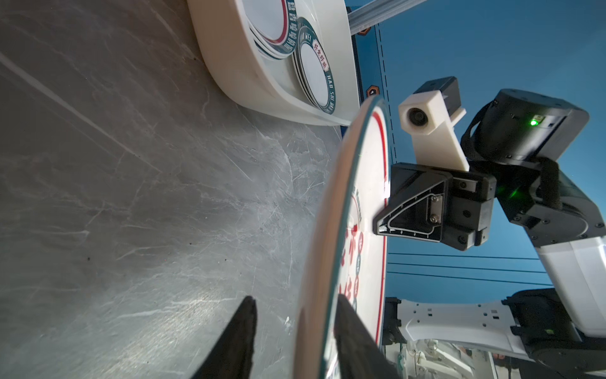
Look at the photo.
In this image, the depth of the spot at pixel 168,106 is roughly 21.6 cm.
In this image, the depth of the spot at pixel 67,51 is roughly 15.4 cm.
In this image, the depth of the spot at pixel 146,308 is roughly 18.2 cm.
